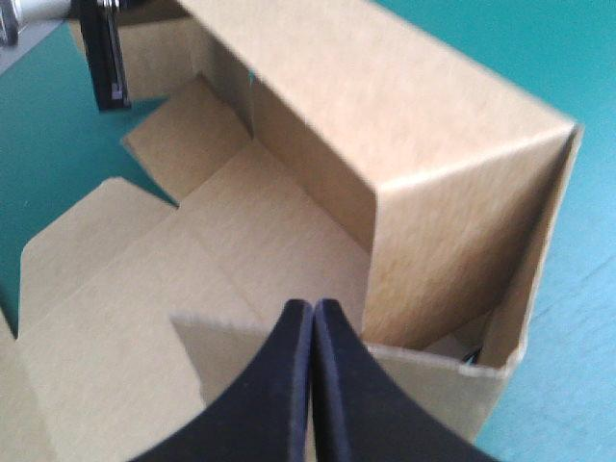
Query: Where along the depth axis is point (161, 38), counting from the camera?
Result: about 517 millimeters
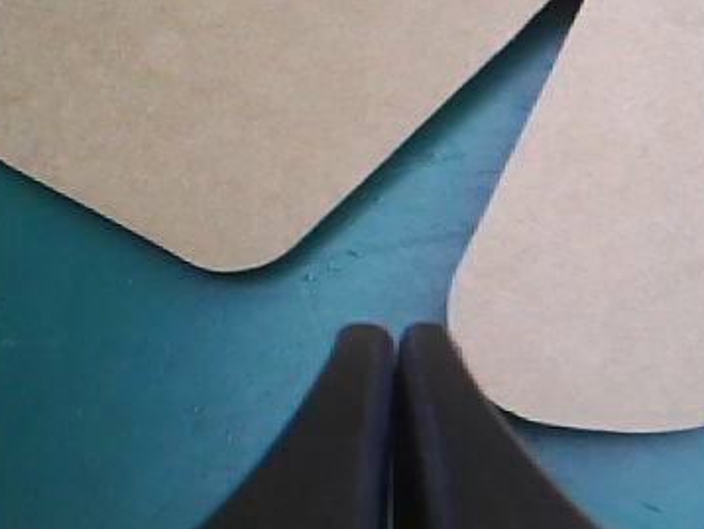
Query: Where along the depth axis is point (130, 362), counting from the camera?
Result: about 206 millimeters
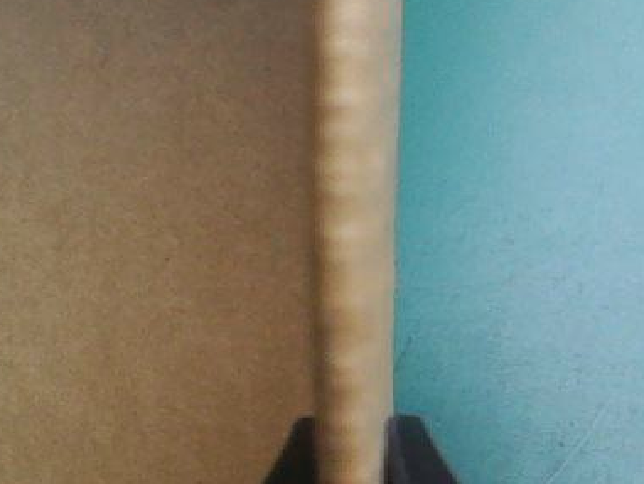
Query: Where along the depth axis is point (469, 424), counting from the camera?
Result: about 368 millimeters
